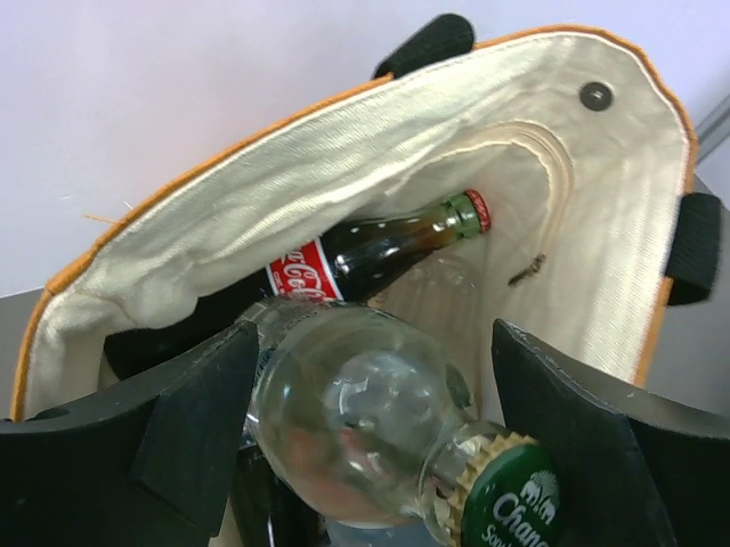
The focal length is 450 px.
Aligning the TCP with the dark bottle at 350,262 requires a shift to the left.
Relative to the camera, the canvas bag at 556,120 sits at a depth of 205 mm.
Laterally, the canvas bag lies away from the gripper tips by 84 mm right.
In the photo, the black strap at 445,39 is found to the right of the gripper.
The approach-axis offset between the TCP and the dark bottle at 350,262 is 92 mm.
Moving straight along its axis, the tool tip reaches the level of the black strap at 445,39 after 66 mm.
